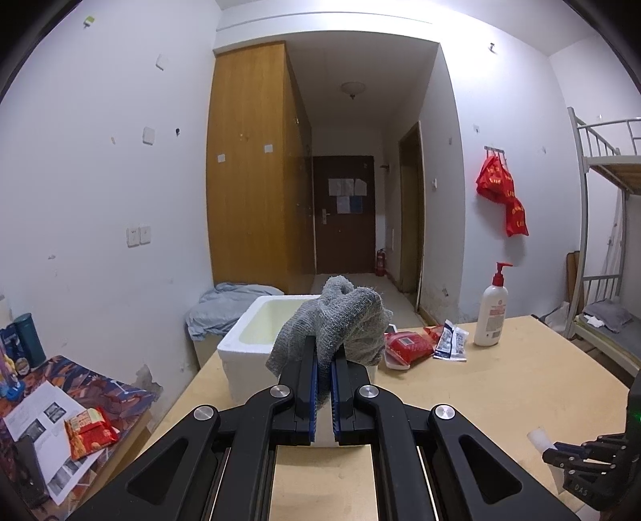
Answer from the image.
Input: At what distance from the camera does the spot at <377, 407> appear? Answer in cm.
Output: The distance from the camera to the spot at <377, 407> comes out to 7 centimetres.
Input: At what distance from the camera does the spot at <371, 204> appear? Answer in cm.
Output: The distance from the camera to the spot at <371, 204> comes out to 401 centimetres.
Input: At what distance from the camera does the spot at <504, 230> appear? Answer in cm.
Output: The distance from the camera to the spot at <504, 230> comes out to 147 centimetres.
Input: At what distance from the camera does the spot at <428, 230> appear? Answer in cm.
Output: The distance from the camera to the spot at <428, 230> comes out to 221 centimetres.
